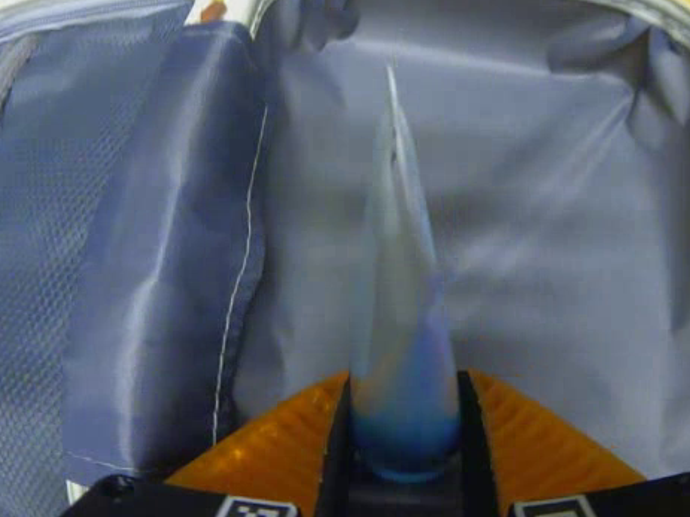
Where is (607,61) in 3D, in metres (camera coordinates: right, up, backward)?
(0.125, 0.104, -0.183)

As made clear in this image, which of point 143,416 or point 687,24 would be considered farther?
point 687,24

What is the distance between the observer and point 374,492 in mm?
134

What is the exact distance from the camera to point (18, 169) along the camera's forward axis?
154 mm

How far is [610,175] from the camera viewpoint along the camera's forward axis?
180mm

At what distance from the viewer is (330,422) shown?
12.1cm

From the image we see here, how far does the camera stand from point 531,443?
0.331ft

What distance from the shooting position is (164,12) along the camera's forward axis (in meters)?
0.17

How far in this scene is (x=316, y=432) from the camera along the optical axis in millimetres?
115

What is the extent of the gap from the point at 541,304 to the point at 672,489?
10.8cm

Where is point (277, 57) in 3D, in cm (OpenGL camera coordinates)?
(-2.9, 9.0, -17.3)

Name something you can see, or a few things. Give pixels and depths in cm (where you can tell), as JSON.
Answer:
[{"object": "tube", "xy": [397, 292]}, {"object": "loose fabric divider", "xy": [167, 233], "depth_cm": 11.5}]

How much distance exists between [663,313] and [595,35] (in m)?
0.15

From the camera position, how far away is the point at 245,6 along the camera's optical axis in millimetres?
146

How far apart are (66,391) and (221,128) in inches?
3.68

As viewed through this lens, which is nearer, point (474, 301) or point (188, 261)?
point (188, 261)

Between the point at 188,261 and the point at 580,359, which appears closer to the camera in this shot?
the point at 188,261
